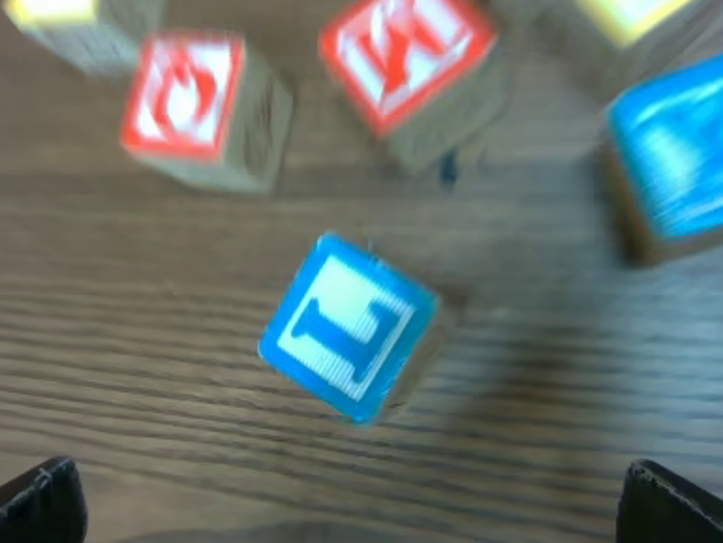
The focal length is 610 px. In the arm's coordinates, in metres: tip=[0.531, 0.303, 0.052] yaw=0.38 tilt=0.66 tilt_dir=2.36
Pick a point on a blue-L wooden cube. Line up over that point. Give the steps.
Blue-L wooden cube: at (359, 327)
Going straight down, the gripper lands at: (416, 451)
Offset right in the image ≈ -0.005 m
Offset up in the image ≈ 0.028 m
Image right, in the arm's axes = (cos(yaw), sin(yaw)) = (cos(0.38), sin(0.38)) = (0.929, 0.371)
Image up, in the arm's axes = (-sin(yaw), cos(yaw)) = (-0.371, 0.929)
Move = offset right × image right + offset up × image up = -0.005 × (0.929, 0.371) + 0.028 × (-0.371, 0.929) = (-0.015, 0.024) m
Goal = tip + move = (0.531, 0.303) + (-0.015, 0.024) = (0.516, 0.327) m
Length of the move = √((-0.015)² + 0.024²) = 0.028 m
Already lined up (within 0.02 m)? 0.028 ≥ 0.02, so no
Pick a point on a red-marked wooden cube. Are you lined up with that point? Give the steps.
Red-marked wooden cube: at (213, 102)
Going straight down, the gripper lands at: (416, 451)
Offset right in the image ≈ -0.042 m
Offset up in the image ≈ 0.083 m
Image right, in the arm's axes = (cos(yaw), sin(yaw)) = (cos(0.38), sin(0.38)) = (0.929, 0.371)
Image up, in the arm's axes = (-sin(yaw), cos(yaw)) = (-0.371, 0.929)
Move = offset right × image right + offset up × image up = -0.042 × (0.929, 0.371) + 0.083 × (-0.371, 0.929) = (-0.070, 0.062) m
Goal = tip + move = (0.531, 0.303) + (-0.070, 0.062) = (0.461, 0.365) m
Length of the move = √((-0.070)² + 0.062²) = 0.094 m
Lined up (within 0.02 m)? 0.094 ≥ 0.02, so no
